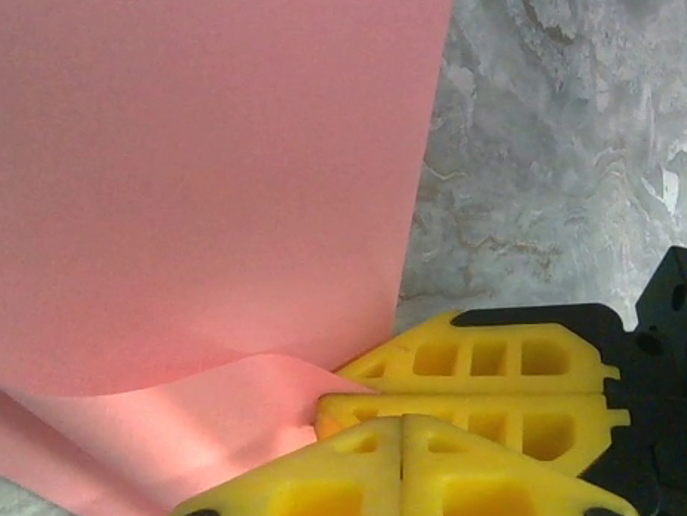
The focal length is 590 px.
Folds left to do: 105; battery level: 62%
between the sheet at (176, 142) and the surface at (287, 348) which is further from camera

The surface at (287, 348)

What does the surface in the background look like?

It has a marbled pattern of swirls and veins.

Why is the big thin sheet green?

The sheet isn't green; it is pink.

what depth is the surface at (583, 159) at
Round it.

22 centimetres

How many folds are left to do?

There are 105 folds left to do.

Say which is nearer to the lens: the surface at (246, 336) or the surface at (536, 17).

The surface at (246, 336)

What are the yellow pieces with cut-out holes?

Gripper fingers

